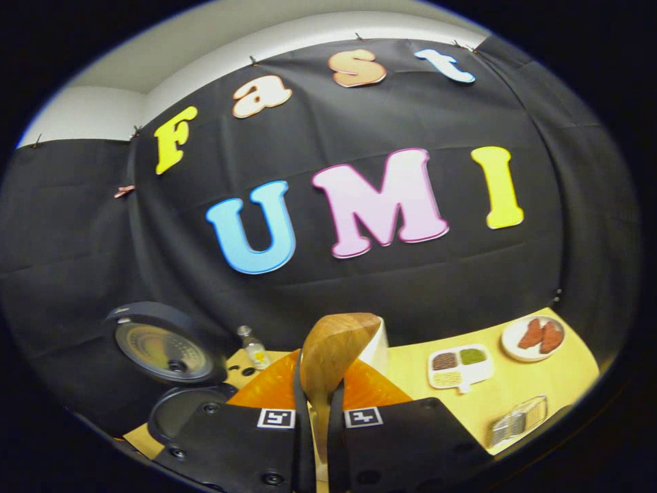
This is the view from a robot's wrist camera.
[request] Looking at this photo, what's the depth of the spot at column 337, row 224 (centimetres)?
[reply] 63.9
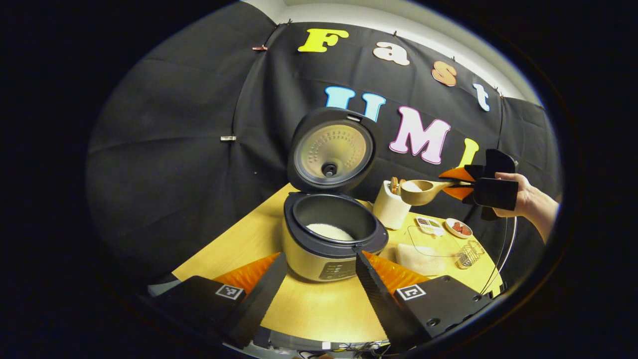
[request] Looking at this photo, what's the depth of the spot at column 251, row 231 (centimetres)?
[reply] 43.2
